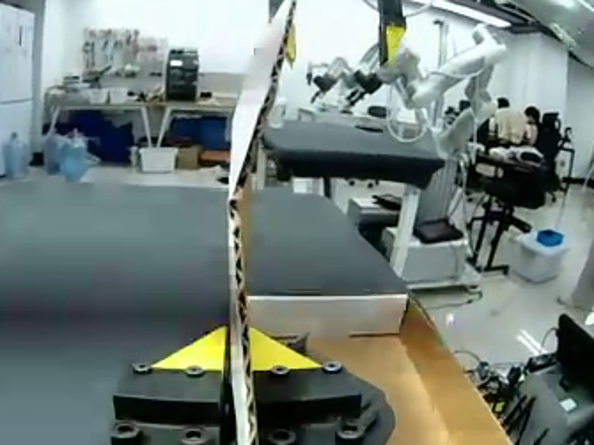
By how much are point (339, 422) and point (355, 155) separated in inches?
52.46

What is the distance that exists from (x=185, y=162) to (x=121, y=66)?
1736 millimetres

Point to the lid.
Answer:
[240,257]

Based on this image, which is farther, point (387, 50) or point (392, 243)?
point (392, 243)

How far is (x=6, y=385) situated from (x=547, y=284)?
2.749 metres

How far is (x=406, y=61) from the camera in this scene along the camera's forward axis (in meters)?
1.357

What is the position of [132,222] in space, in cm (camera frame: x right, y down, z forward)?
(-23.0, 0.2, 49.1)

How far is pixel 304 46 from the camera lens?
4.603m

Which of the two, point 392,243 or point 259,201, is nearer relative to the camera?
point 259,201

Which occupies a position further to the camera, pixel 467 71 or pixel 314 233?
pixel 467 71

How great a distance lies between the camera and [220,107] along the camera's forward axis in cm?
419.7

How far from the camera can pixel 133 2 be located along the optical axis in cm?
404.8

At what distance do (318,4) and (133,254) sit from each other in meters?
5.041

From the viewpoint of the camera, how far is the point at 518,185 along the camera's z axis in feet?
8.353

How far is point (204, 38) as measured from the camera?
172.09 inches

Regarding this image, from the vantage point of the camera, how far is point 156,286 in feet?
1.136

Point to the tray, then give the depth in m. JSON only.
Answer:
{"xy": [449, 424], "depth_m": 0.212}

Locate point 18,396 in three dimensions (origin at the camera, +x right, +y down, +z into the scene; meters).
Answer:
(-0.177, 0.122, 0.177)

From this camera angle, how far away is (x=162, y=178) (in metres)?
3.651
